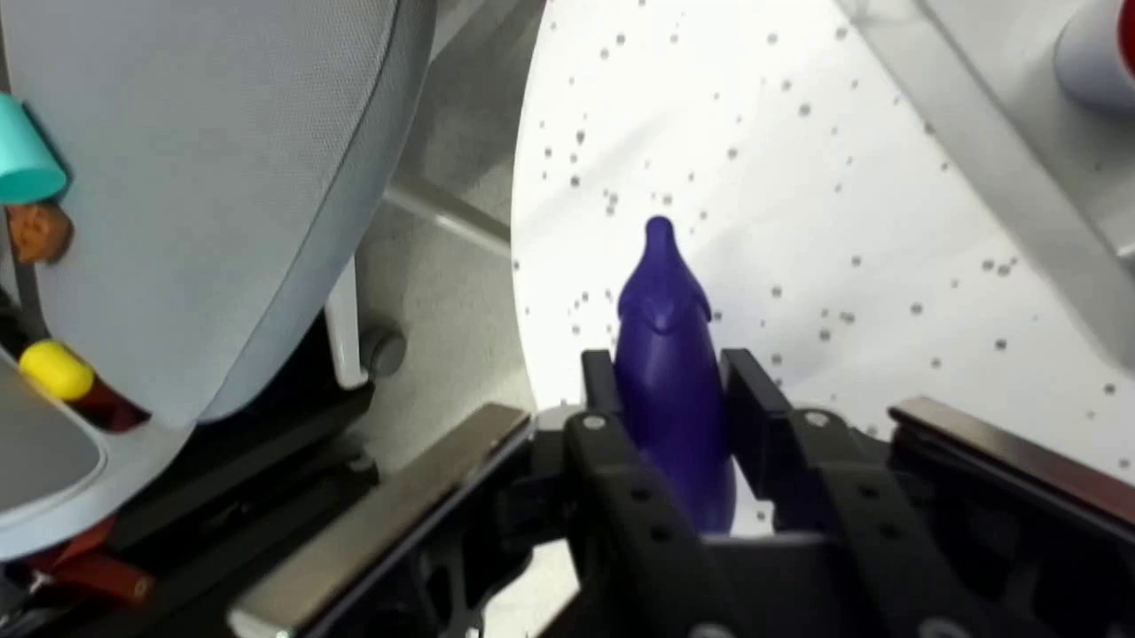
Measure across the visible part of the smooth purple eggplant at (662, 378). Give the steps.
Real size ≈ 2.4 cm
Opposite edges: (617, 386), (719, 370)
Apparent size = sqrt((719 - 617)^2 + (386 - 370)^2) = 103 px
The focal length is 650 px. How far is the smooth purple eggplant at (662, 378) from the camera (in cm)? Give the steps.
Distance from the camera = focal length * real size / apparent size = 650 * 2.4 / 103 = 15.1 cm
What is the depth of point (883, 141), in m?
0.18
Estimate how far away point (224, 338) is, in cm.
43.1
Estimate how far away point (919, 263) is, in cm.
18.8
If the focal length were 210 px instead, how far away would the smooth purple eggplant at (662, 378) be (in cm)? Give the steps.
Distance from the camera = focal length * real size / apparent size = 210 * 2.4 / 103 = 4.9 cm
